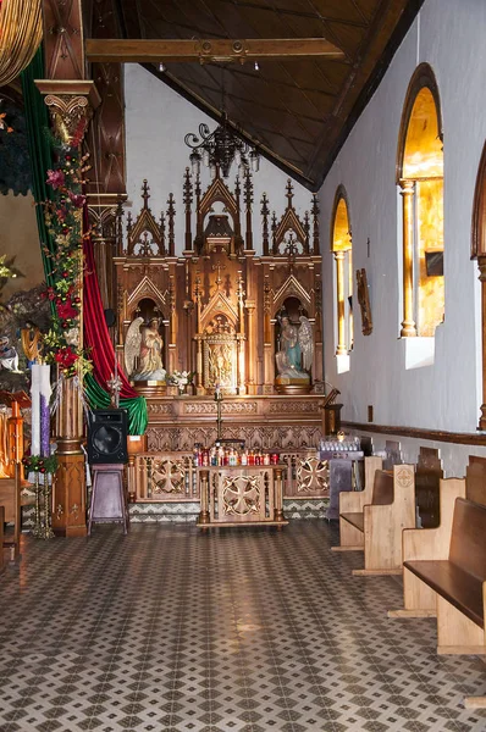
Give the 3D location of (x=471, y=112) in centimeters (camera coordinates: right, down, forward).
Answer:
(163, -181, 638)

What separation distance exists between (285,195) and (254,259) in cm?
127

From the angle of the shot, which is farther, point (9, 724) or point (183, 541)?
point (183, 541)

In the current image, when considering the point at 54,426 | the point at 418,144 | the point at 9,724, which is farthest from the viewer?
the point at 54,426

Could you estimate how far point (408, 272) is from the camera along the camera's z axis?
344 inches

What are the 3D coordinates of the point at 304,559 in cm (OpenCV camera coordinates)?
(54, 170, 787)

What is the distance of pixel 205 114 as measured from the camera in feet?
48.9

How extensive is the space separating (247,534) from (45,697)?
5260 millimetres

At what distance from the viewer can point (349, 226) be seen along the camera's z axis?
11.8m

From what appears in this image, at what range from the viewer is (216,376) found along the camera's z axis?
14.1m

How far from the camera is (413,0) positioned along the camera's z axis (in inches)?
306

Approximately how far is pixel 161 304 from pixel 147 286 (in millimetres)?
372

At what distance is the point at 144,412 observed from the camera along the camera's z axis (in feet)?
38.7

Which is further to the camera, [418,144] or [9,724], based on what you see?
[418,144]

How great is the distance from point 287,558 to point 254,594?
5.04ft

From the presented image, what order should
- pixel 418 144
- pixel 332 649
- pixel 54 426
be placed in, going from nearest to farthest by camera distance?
1. pixel 332 649
2. pixel 418 144
3. pixel 54 426

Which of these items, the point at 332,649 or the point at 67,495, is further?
the point at 67,495

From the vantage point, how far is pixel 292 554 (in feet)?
26.7

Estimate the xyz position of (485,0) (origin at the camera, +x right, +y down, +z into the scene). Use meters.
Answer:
(1.62, -2.45, 5.99)

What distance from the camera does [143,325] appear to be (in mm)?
14289

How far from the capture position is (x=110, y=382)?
1093 centimetres

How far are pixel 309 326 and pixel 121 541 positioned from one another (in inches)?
245

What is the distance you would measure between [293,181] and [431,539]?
10.1 metres
